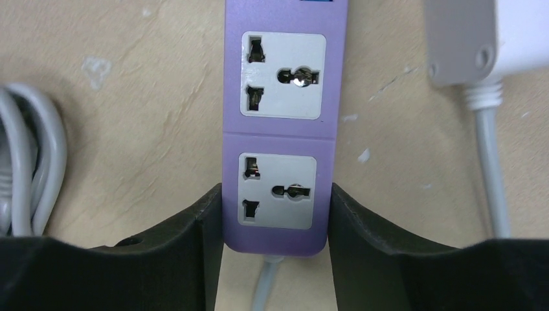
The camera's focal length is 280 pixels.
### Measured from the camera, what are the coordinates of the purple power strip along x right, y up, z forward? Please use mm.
(-10, 11, 116)

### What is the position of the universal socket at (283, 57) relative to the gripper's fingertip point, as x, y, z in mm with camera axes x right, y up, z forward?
(3, 55, -41)

